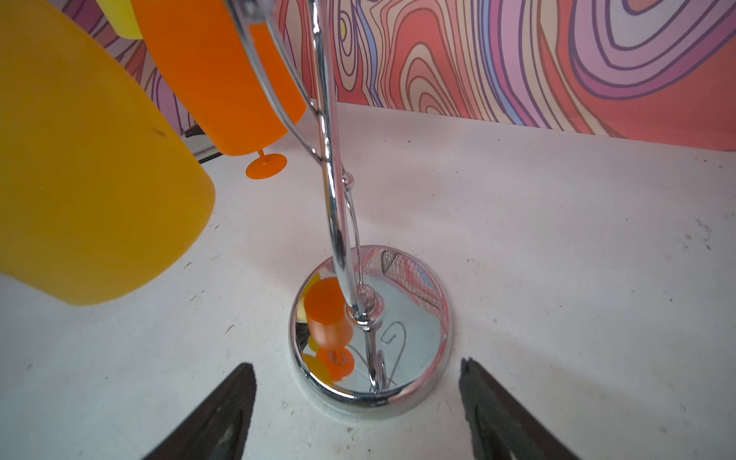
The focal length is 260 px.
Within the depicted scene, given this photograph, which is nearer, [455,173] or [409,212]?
[409,212]

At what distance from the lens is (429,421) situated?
0.19 metres

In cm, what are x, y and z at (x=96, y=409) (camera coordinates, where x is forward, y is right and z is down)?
(22.6, -22.6, 14.8)

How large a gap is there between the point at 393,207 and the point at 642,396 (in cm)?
26.0

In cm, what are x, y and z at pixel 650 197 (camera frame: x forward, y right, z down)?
(29.1, 33.6, -3.4)

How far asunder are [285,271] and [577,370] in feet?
0.90

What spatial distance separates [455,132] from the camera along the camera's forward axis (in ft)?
1.48

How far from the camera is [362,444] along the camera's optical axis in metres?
0.18

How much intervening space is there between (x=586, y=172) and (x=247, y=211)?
1.536 ft

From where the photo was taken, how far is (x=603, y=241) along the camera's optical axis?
262 millimetres

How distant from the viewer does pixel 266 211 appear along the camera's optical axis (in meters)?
0.38

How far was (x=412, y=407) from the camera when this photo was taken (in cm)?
19.2

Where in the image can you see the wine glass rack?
[407, 326]

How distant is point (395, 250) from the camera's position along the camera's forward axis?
0.961 ft

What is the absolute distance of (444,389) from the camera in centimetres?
19.7

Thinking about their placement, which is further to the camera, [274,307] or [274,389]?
[274,307]

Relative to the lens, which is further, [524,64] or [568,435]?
[524,64]

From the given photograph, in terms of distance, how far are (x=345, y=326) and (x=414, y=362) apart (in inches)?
2.43
